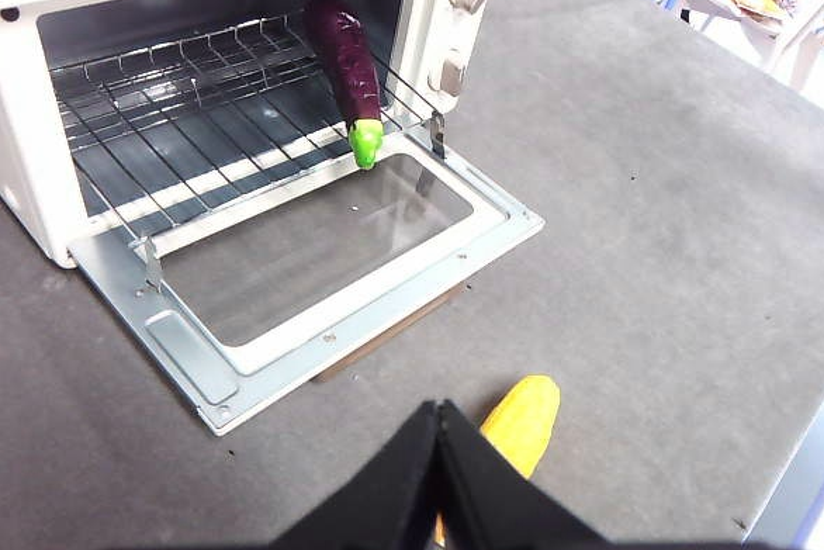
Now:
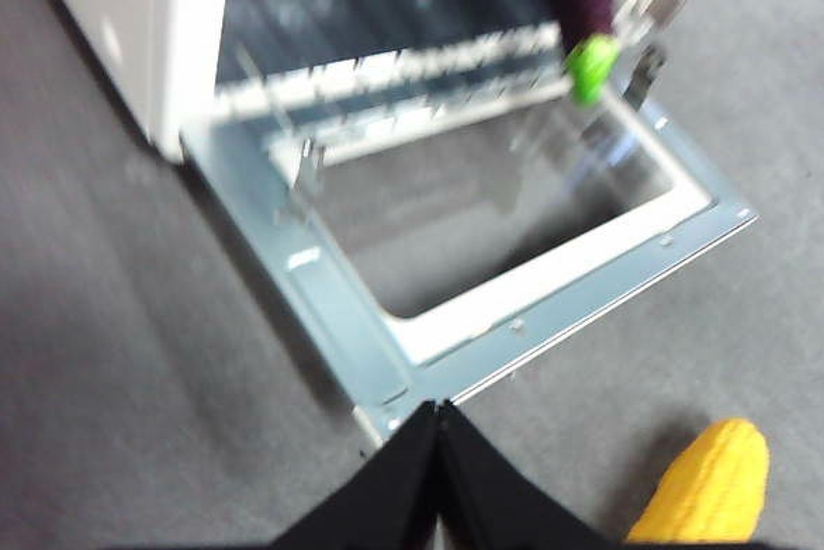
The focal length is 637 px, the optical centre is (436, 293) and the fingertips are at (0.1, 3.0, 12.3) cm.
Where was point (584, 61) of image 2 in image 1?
[356, 141]
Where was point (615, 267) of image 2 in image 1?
[417, 281]
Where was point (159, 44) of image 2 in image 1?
[32, 193]
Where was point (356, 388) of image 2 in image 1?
[197, 397]
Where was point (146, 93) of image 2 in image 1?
[38, 228]
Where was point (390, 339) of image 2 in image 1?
[226, 361]
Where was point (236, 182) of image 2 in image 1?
[110, 274]
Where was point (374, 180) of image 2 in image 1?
[238, 253]
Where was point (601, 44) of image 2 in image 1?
[366, 123]
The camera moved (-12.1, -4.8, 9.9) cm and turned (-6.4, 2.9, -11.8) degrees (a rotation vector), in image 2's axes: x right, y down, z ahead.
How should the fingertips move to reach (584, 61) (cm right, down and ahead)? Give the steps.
Match in image 1: (356, 141)
Lens distortion: small
Corrected for the turn = (356, 141) rotated by (6.4, -2.9, 11.8) degrees = (362, 45)
Parallax in x = 362 - 584 = -222 px
Pixels from centre = 362 - 436 = -74 px
Depth = (focal length × move right - pixels from centre × move ahead) / parallax = (637 × (-12.1) - (-74) × 9.9) / (-222) = (-7707.7 - (-732.6)) / (-222) = -6975.1 / (-222) = 31.4 cm
Right of the camera = (x - centre x) × depth / focal length = (584 - 436) × 31.4 / 637 = 7.3 cm
Down from the camera = (y - centre y) × depth / focal length = (61 - 293) × 31.4 / 637 = -11.4 cm
Offset = (right, down, depth) - fingertips = (7.3, -11.4, 31.4) - (0.1, 3.0, 12.3) = (7.2, -14.4, 19.1) cm
Would the fingertips close on that exact spot? no
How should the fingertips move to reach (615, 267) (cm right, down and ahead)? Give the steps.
Match in image 1: (417, 281)
Lens distortion: small
Corrected for the turn = (417, 281) rotated by (6.4, -2.9, 11.8) degrees = (395, 203)
Parallax in x = 395 - 615 = -220 px
Pixels from centre = 395 - 436 = -41 px
Depth = (focal length × move right - pixels from centre × move ahead) / parallax = (637 × (-12.1) - (-41) × 9.9) / (-220) = (-7707.7 - (-405.9)) / (-220) = -7301.8 / (-220) = 33.2 cm
Right of the camera = (x - centre x) × depth / focal length = (615 - 436) × 33.2 / 637 = 9.3 cm
Down from the camera = (y - centre y) × depth / focal length = (267 - 293) × 33.2 / 637 = -1.4 cm
Offset = (right, down, depth) - fingertips = (9.3, -1.4, 33.2) - (0.1, 3.0, 12.3) = (9.2, -4.4, 20.9) cm
Would the fingertips close on that exact spot? no
